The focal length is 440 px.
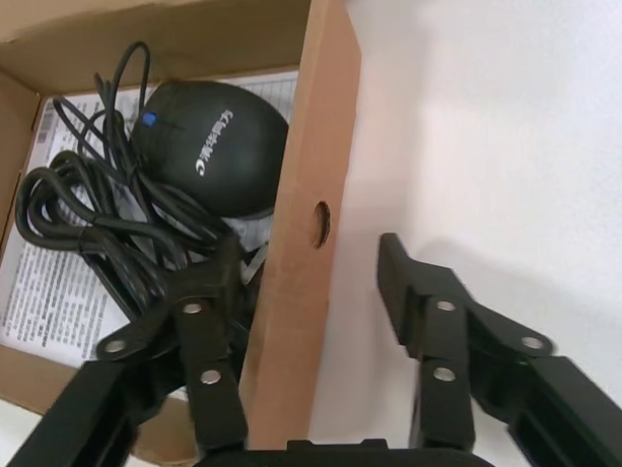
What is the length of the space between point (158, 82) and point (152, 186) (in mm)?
91

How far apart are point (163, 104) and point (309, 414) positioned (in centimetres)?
15.9

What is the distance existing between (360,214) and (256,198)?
0.046 m

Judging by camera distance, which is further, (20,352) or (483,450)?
(20,352)

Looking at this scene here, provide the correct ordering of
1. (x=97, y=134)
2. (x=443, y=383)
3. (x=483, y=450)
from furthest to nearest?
(x=97, y=134), (x=483, y=450), (x=443, y=383)

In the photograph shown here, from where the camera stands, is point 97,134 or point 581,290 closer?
point 581,290

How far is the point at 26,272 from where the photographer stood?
0.869 feet

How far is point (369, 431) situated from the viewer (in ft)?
0.584

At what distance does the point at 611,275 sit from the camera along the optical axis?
157mm

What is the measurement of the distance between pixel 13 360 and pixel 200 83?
7.26 inches

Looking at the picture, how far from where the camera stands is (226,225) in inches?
7.79

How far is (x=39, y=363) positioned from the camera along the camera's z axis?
235 mm

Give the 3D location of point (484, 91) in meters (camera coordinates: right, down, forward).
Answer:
(0.070, -0.057, 0.184)

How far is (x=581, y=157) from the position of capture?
166 mm

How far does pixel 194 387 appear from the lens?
87 millimetres

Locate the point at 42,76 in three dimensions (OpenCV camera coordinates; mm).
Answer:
(-170, -99, 271)

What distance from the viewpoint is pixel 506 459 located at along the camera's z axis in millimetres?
154

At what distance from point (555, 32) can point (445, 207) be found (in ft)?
0.259

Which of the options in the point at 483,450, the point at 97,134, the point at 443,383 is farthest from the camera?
the point at 97,134

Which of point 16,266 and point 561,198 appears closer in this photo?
point 561,198

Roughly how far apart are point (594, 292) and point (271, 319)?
0.369 feet

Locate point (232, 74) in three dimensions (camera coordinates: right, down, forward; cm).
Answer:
(-4.2, -8.5, 23.7)

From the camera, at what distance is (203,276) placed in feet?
0.427
